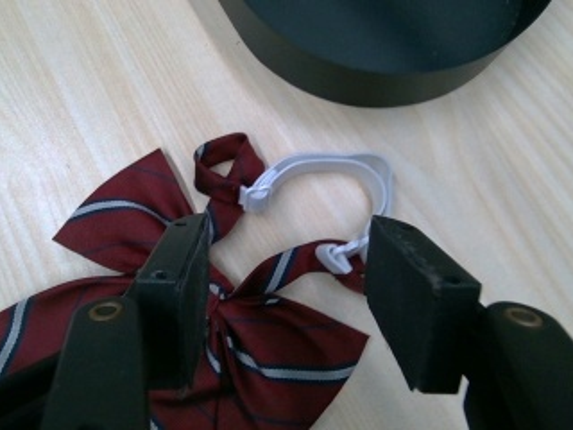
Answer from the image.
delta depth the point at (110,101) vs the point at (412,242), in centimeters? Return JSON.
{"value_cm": 9.0}
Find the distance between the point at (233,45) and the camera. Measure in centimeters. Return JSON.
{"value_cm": 18.8}
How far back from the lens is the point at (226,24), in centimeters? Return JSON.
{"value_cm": 19.0}
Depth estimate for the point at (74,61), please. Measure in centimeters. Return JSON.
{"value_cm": 17.9}
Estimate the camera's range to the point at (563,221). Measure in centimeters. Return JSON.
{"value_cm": 18.4}
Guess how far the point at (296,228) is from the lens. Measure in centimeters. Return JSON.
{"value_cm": 17.2}
